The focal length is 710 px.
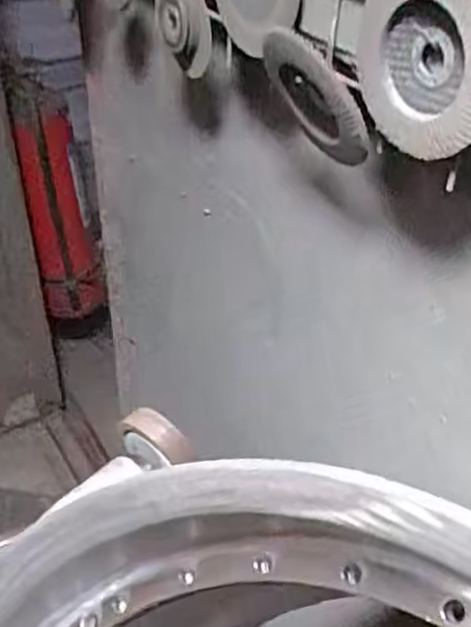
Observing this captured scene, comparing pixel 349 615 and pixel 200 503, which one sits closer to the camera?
pixel 200 503

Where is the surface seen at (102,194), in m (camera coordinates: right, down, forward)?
(-0.171, -0.153, 0.915)

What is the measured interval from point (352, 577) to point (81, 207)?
1.402 metres

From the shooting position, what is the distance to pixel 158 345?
1.053 metres

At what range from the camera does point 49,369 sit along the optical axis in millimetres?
1768

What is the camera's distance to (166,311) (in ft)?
3.249

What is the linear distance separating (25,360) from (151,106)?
1.178 m

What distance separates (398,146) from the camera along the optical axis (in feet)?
1.268

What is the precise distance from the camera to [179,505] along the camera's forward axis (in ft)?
1.081

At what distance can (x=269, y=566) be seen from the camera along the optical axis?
1.149 ft

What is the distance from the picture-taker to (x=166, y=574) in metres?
0.384

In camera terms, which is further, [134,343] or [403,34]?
[134,343]

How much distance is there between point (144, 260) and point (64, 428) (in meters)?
1.014

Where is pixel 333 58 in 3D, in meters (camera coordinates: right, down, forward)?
(0.060, -0.154, 0.432)

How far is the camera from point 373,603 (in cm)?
78.6

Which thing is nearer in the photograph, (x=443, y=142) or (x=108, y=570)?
(x=443, y=142)

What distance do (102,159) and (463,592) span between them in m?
0.692

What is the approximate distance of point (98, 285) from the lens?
167.6 cm

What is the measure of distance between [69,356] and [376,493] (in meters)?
1.731

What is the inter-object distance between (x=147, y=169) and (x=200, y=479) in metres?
0.564

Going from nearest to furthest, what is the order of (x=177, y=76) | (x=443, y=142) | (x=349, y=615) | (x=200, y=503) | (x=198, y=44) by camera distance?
(x=200, y=503) < (x=443, y=142) < (x=198, y=44) < (x=177, y=76) < (x=349, y=615)

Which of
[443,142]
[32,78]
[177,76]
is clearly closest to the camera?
[443,142]

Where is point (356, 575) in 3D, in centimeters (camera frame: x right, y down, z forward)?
(5.6, 12.1, 32.2)
